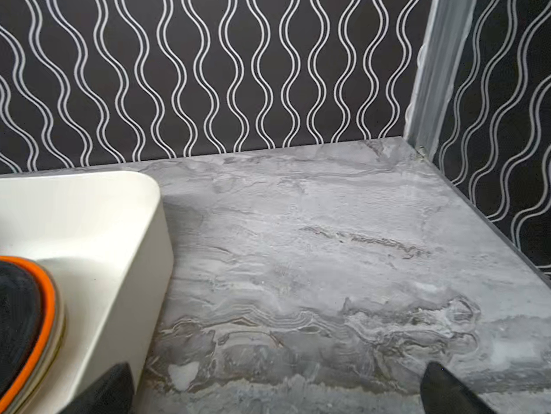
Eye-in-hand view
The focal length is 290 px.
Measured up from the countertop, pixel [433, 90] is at 5.8 cm.
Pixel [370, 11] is 15.5 cm above the countertop.
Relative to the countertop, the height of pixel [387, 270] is 0.0 cm.
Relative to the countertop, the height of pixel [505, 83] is 9.4 cm.
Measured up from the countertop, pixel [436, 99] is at 4.5 cm.
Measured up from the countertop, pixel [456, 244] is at 0.0 cm.
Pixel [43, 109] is 6.8 cm above the countertop.
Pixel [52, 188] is 6.9 cm above the countertop.
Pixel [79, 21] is 16.6 cm above the countertop.
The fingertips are 10.5 cm off the countertop.
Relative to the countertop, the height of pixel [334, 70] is 8.8 cm.
